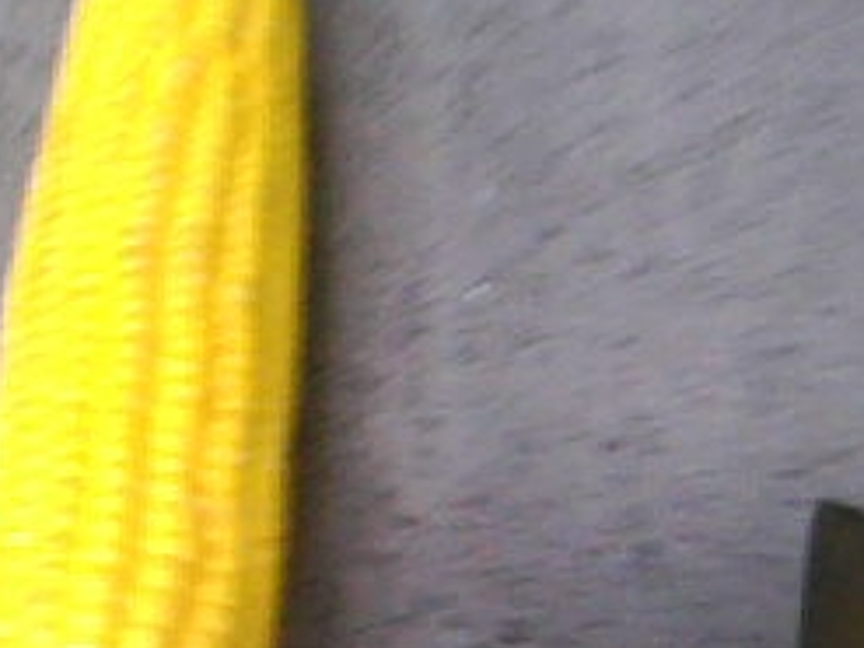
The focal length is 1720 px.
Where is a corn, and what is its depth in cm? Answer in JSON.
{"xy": [106, 632], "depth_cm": 24.9}
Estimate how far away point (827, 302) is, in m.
0.31
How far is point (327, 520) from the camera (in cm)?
30.2
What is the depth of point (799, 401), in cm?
30.3
